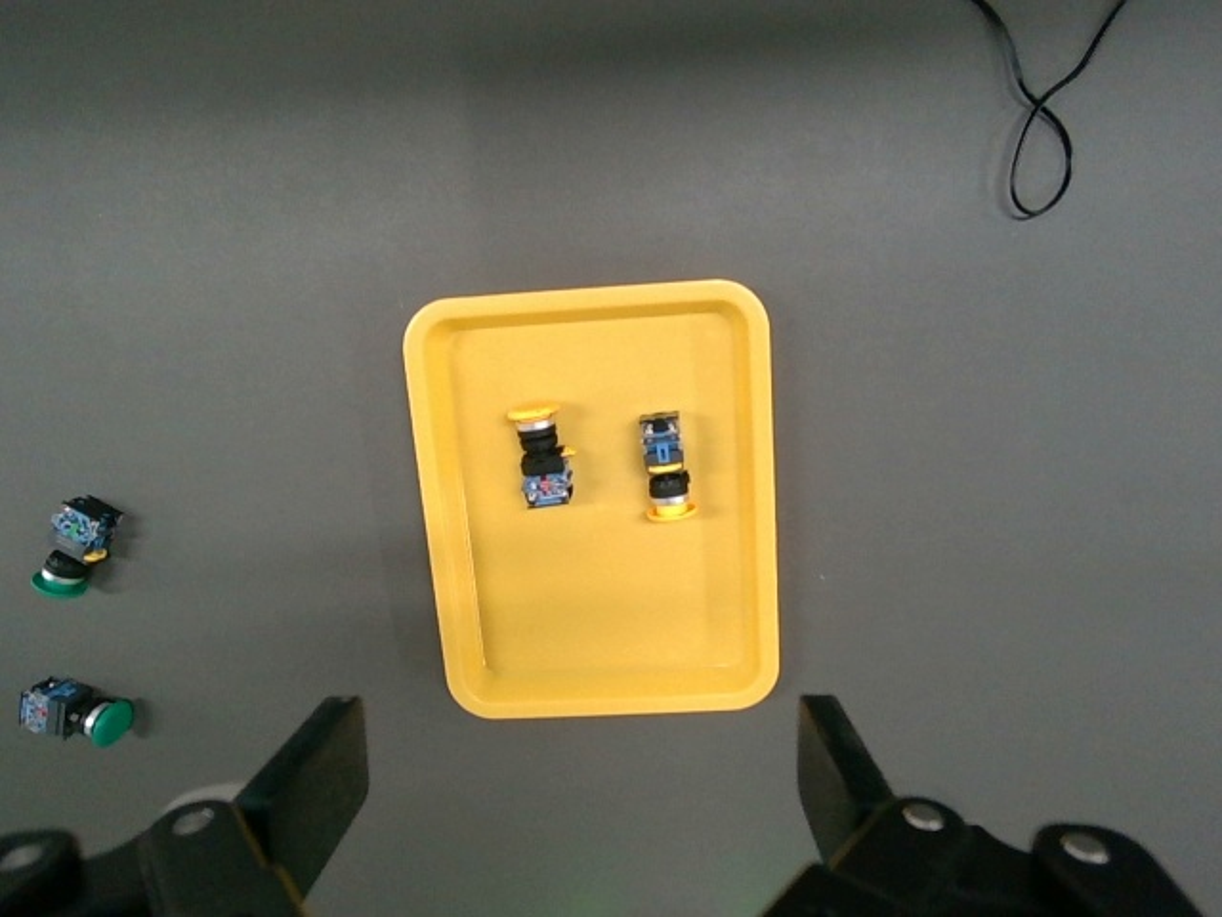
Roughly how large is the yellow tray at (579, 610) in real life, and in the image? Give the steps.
True span ≈ 33.2 cm
Edge pixels: (583, 289), (607, 713)
Span in the image = √((607 - 583)² + (713 - 289)²) = 425 px
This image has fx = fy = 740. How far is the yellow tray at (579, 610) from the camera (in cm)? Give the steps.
Depth = focal length · true span / span in the image = 740 · 33.2 / 425 = 57.8 cm
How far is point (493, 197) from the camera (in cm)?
54.0
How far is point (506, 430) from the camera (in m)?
0.57
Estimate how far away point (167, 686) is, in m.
0.64
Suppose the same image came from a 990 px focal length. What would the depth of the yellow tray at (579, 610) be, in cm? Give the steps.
Depth = focal length · true span / span in the image = 990 · 33.2 / 425 = 77.3 cm
